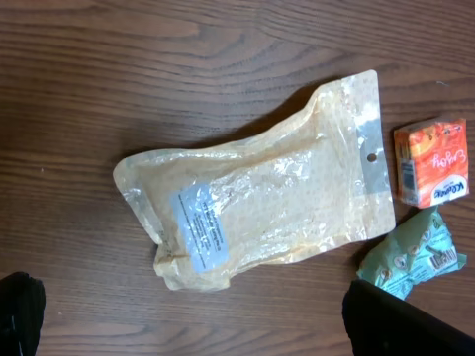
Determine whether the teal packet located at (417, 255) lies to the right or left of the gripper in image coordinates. right
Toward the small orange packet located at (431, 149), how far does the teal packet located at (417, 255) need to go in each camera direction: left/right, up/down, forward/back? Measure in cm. 0.1 cm right, 9.8 cm up, 1.7 cm back
